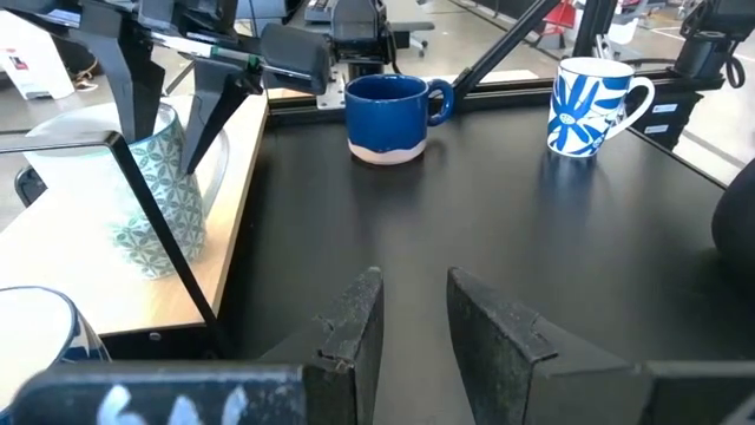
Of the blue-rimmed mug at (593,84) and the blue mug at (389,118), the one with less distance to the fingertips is the blue mug.
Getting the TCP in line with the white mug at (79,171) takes 16.5 cm to the left and 1.1 cm up.
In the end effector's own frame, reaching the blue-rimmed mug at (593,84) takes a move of 22.9 cm to the right, 4.9 cm up and 35.7 cm forward.
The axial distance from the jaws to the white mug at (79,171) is 9.3 cm.
